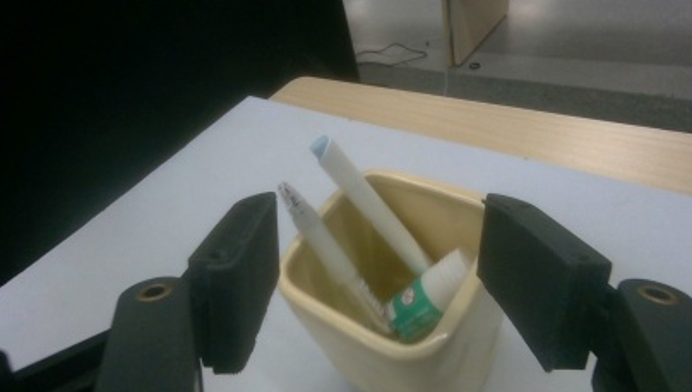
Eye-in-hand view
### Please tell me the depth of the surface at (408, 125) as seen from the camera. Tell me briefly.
Around 43.0 cm.

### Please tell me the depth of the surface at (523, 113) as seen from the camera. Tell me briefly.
Around 39.8 cm.

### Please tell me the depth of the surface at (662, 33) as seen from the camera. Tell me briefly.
Around 152.6 cm.

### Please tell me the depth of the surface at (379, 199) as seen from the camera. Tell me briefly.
Around 18.8 cm.

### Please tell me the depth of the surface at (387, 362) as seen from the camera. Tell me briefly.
Around 13.4 cm.

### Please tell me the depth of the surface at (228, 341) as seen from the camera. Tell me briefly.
Around 7.1 cm.

